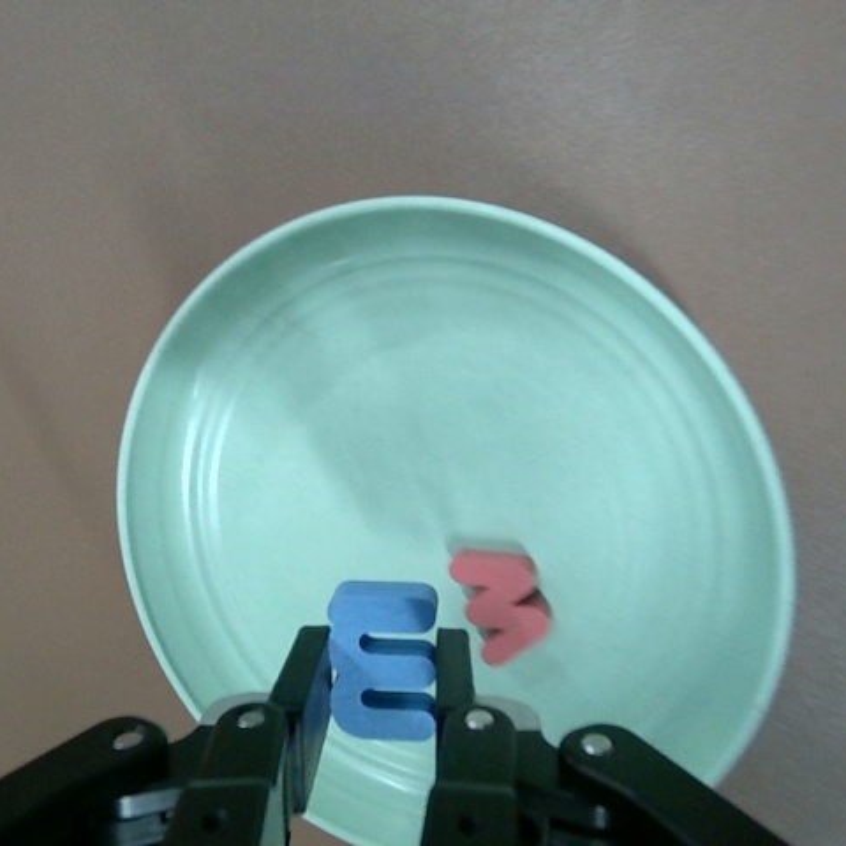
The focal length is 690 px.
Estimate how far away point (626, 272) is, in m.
0.161
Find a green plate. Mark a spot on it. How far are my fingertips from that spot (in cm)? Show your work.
Where the fingertips would meet: at (382, 688), depth: about 16.4 cm
Green plate: at (409, 379), depth: about 20.7 cm
Ahead = object depth - fingertip depth = 20.7 - 16.4 = 4.3 cm
Right of the fingertips: about 0.6 cm
Down from the fingertips: about -7.8 cm
Total distance = sqrt(ahead^2 + right^2 + down^2) = sqrt(4.3^2 + 0.6^2 + (-7.8)^2) = 8.9 cm
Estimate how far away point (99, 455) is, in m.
0.259
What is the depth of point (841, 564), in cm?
18.3
